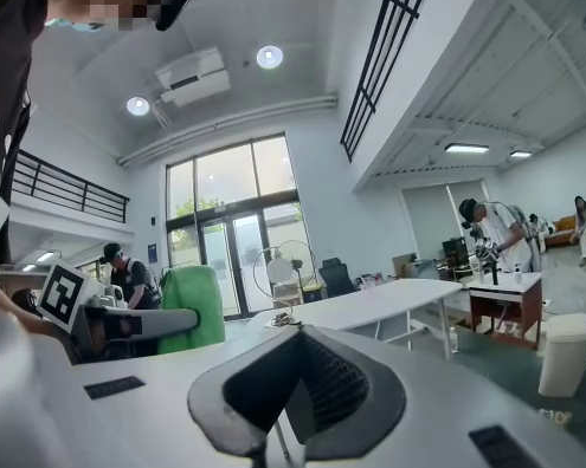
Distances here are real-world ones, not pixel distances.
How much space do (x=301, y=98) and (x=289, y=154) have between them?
4.912 ft

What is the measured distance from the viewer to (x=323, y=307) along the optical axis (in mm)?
1055

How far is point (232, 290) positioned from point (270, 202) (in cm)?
221.9

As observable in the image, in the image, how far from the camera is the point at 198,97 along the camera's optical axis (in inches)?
130.82

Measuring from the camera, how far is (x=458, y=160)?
10.771 ft

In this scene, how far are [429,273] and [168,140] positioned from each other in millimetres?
6723

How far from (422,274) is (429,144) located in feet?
8.08

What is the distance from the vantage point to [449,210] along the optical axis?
3.70 meters

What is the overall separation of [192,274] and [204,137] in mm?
5276

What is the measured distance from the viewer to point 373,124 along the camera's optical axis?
7.562ft

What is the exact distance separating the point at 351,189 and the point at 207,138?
12.692 feet

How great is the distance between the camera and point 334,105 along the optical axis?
4015 mm

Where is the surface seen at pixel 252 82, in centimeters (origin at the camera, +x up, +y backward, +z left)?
(363.0, -351.7, 98.6)

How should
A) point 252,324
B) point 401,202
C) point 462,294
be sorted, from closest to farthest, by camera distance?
point 252,324 < point 462,294 < point 401,202

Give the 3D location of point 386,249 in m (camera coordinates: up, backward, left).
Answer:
(-0.342, -3.600, -2.029)

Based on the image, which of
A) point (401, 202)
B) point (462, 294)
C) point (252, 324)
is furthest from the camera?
point (401, 202)

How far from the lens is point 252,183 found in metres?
4.30

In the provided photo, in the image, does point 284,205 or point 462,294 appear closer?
point 462,294

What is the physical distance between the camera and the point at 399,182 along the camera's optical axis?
12.642 ft

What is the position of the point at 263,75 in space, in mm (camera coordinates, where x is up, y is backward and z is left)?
(3705, -3377, 718)

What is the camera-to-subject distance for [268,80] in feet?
11.70

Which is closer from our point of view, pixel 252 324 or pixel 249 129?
pixel 252 324
